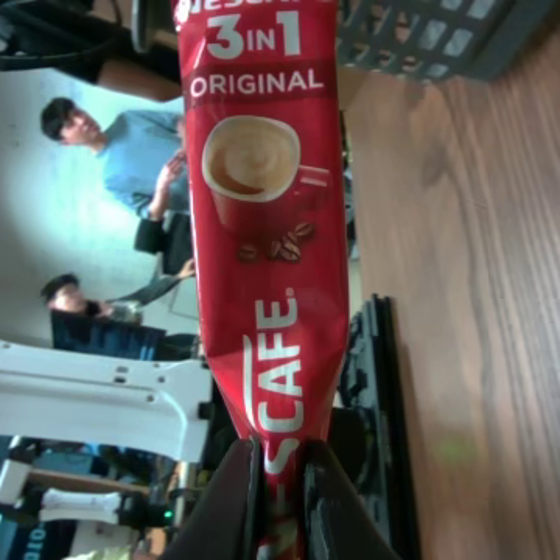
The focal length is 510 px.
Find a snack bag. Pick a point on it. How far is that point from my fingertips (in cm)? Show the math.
Where the fingertips would meet: at (283, 463), depth ≈ 9.5 cm
Snack bag: at (255, 45), depth ≈ 8.5 cm
Ahead = object depth - fingertip depth = 8.5 - 9.5 = -1.0 cm
Right of the fingertips ≈ -0.5 cm
Down from the fingertips ≈ -7.4 cm
Distance = √(ahead² + right² + down²) = √((-1.0)² + (-0.5)² + (-7.4)²) = 7.5 cm
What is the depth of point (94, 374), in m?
0.36
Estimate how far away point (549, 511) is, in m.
0.27
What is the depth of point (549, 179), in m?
0.32
